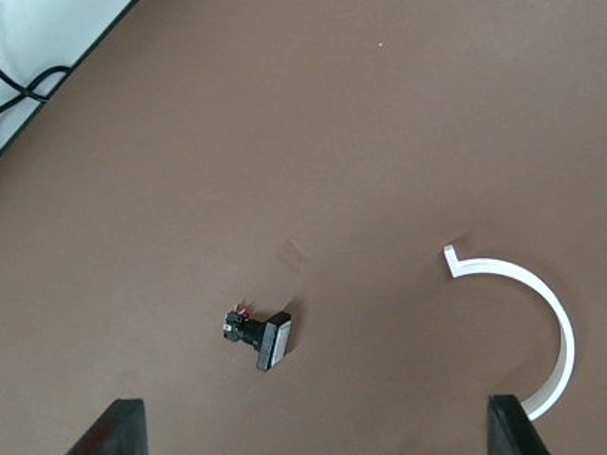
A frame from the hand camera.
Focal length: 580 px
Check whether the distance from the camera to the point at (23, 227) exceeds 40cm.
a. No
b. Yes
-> b.
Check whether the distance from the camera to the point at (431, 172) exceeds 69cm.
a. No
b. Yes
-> a.
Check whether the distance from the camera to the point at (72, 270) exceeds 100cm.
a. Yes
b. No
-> b.
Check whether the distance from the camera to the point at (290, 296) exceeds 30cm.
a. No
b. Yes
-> b.
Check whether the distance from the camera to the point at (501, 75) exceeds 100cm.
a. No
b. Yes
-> a.
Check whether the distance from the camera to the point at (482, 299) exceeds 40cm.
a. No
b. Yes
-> b.
